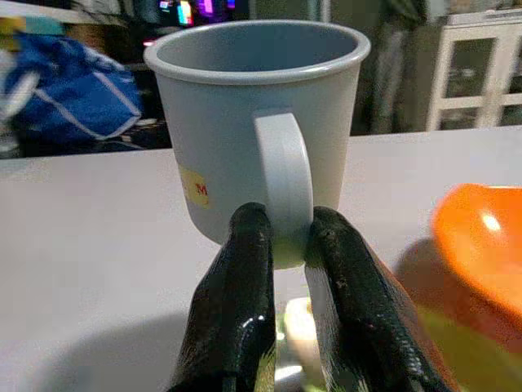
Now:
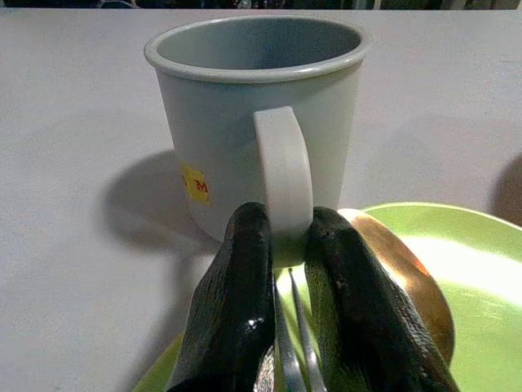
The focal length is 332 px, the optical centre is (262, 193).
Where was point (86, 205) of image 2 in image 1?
[154, 312]
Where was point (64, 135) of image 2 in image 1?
[121, 265]
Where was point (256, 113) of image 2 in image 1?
moved
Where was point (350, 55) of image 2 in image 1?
on the gripper
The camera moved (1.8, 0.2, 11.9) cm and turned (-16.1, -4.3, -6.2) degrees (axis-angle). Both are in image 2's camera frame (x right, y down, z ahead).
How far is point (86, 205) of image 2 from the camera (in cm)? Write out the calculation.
In image 1: (154, 312)
Lens distortion: small
Corrected for the turn = (154, 312) rotated by (16.1, 4.3, 6.2) degrees = (179, 203)
Disparity in x = 179 - 86 = 93 px
Pixels from centre = 179 - 262 = -83 px
Depth = (focal length × move right - pixels from centre × move ahead) / disparity = (332 × 1.8 - (-83) × 11.9) / 93 = (597.6 - (-987.7)) / 93 = 1585.3 / 93 = 17.0 cm
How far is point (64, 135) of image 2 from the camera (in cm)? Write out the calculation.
In image 1: (121, 265)
Lens distortion: small
Corrected for the turn = (121, 265) rotated by (16.1, 4.3, 6.2) degrees = (150, 156)
Disparity in x = 150 - 64 = 86 px
Pixels from centre = 150 - 262 = -112 px
Depth = (focal length × move right - pixels from centre × move ahead) / disparity = (332 × 1.8 - (-112) × 11.9) / 86 = (597.6 - (-1332.8)) / 86 = 1930.4 / 86 = 22.4 cm
